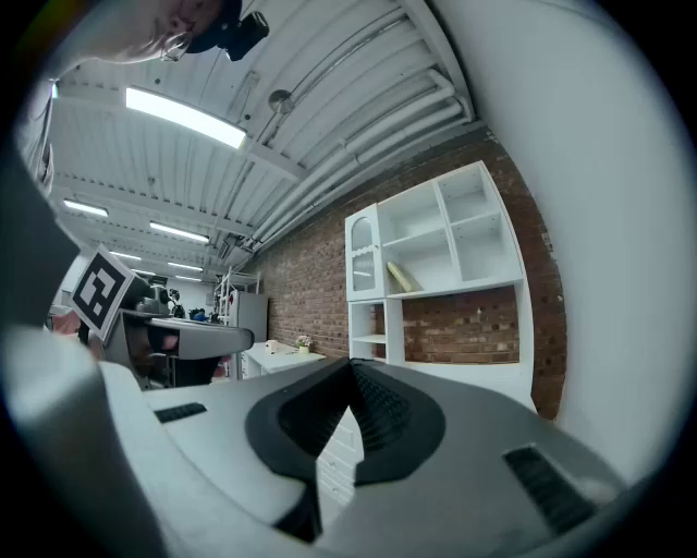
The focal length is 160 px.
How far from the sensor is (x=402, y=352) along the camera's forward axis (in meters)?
1.006

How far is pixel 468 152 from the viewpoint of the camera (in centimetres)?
94.6

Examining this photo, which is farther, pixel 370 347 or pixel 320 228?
pixel 320 228

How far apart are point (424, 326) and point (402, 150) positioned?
1486mm

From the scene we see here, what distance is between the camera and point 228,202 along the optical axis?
7.283 ft

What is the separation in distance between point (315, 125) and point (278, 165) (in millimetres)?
584

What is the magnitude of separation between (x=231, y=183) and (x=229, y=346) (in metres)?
2.745

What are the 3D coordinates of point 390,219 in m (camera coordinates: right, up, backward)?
(0.310, 0.437, -1.194)

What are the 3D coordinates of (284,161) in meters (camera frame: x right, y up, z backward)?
(-0.755, 1.342, -1.615)

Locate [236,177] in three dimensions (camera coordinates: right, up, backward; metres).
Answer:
(-1.546, 1.370, -1.790)

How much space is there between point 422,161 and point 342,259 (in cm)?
120.9

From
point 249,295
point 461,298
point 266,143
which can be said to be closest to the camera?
point 461,298

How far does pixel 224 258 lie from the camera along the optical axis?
151.39 inches

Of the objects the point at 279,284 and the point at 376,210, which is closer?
the point at 376,210

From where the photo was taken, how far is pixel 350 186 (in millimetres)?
1753

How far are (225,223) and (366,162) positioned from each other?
2.861 meters

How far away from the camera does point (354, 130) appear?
1.352 m

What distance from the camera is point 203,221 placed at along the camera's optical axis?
7.673 feet

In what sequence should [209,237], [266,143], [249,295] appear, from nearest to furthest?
[266,143] < [249,295] < [209,237]

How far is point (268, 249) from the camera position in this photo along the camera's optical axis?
318.3cm

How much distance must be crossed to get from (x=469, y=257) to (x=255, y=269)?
3994 mm

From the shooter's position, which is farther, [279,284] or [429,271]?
[279,284]

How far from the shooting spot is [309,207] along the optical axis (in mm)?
2001
